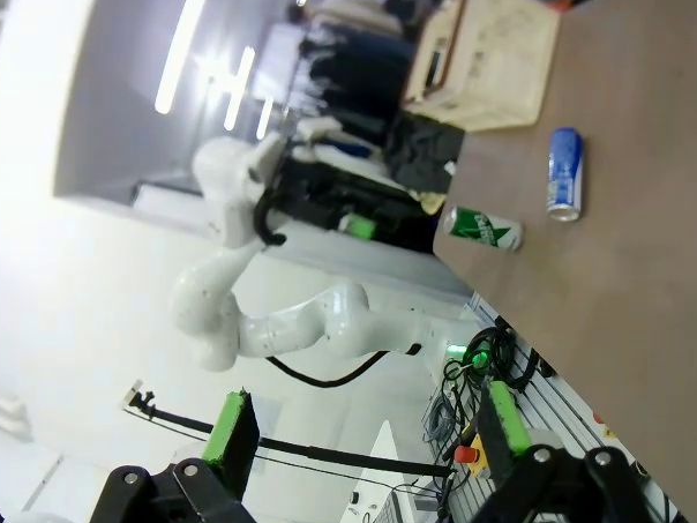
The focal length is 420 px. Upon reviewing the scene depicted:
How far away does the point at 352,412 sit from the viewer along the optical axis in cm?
174.8

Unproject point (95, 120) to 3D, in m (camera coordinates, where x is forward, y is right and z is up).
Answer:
(1.629, -1.169, 0.651)

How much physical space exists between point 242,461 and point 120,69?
2141 millimetres

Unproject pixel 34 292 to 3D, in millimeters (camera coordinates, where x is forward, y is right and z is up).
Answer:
(1604, -1489, -144)

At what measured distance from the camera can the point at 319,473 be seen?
1895 millimetres

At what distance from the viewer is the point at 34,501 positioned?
1.531 m

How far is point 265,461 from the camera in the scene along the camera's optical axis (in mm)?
1878

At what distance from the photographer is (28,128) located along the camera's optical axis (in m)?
1.434

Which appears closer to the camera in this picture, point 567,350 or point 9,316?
point 567,350

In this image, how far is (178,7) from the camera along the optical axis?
1918 mm

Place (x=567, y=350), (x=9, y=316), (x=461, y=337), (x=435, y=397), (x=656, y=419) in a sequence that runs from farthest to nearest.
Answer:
(x=9, y=316) → (x=435, y=397) → (x=461, y=337) → (x=567, y=350) → (x=656, y=419)

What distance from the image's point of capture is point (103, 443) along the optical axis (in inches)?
71.36

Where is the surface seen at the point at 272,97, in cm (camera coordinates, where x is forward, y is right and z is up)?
(223.5, -42.7, 92.3)

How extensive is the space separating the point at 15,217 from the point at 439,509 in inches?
79.96

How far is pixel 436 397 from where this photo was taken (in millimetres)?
1053

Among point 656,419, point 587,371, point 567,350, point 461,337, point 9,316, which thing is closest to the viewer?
point 656,419

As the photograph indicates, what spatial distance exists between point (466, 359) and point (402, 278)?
3.193ft

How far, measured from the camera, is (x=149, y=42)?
1810mm

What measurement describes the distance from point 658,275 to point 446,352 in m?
0.596

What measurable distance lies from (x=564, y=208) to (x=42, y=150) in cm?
193.1

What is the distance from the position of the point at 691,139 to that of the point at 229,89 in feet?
7.510

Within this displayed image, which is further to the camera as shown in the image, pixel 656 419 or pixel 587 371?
pixel 587 371
